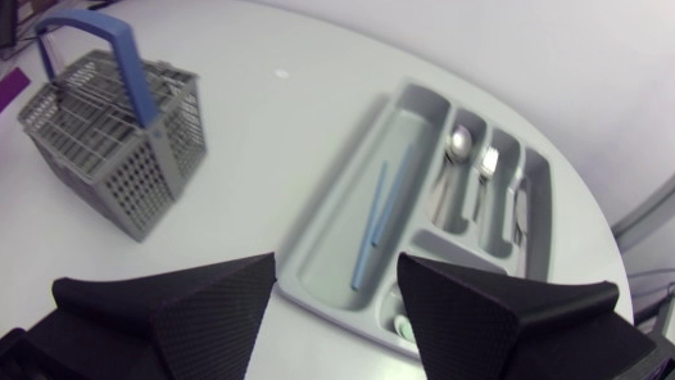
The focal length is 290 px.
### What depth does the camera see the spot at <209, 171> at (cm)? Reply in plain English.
32.9 cm from the camera.

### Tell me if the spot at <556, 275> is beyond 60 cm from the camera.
Nope

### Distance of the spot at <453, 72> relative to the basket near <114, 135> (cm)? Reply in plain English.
That's roughly 65.5 cm.

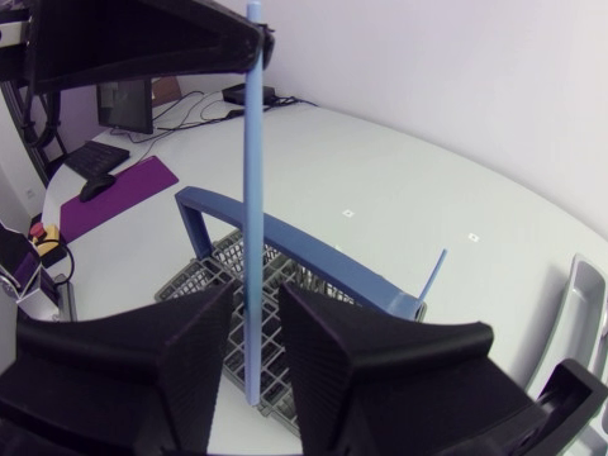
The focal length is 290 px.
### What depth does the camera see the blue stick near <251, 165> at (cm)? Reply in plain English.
9.5 cm from the camera.

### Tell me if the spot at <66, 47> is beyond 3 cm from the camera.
Yep

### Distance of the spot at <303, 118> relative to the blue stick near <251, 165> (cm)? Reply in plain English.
That's roughly 85.5 cm.

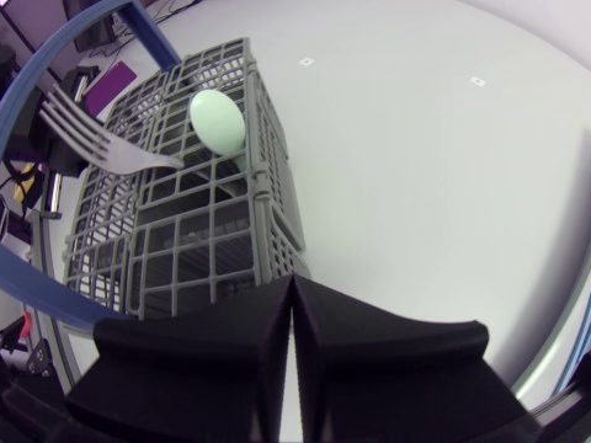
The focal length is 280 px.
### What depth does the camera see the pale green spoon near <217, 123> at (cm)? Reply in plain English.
14.1 cm from the camera.

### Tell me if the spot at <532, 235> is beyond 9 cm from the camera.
Yep

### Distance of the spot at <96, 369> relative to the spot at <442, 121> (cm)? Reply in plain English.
That's roughly 31.9 cm.

